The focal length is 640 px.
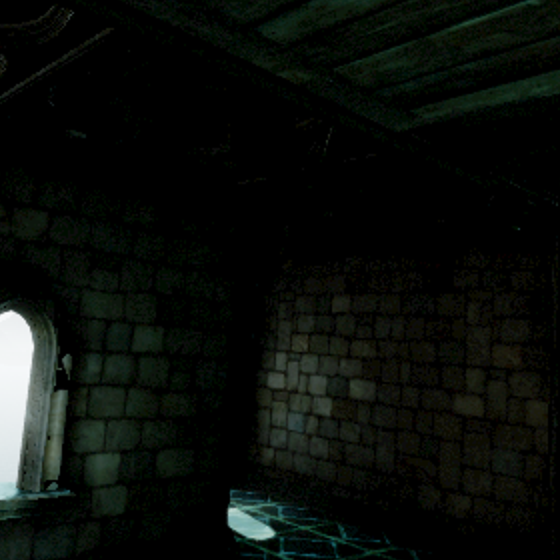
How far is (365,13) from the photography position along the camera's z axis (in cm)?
344

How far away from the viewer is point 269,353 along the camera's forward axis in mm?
12364

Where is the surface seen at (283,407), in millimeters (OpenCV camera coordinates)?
(17, 2323, 11914)

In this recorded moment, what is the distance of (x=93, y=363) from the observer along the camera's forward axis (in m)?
6.88

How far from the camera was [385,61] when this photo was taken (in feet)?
13.1

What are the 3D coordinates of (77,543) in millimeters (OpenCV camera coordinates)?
(-2149, 2749, 6718)

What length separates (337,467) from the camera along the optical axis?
428 inches

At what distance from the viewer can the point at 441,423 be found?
31.6ft

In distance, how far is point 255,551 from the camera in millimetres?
8257

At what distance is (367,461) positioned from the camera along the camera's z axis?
1046 cm

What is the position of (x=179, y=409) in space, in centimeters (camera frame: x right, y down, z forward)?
(-123, 153, 767)

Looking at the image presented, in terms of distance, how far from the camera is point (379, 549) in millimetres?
8861
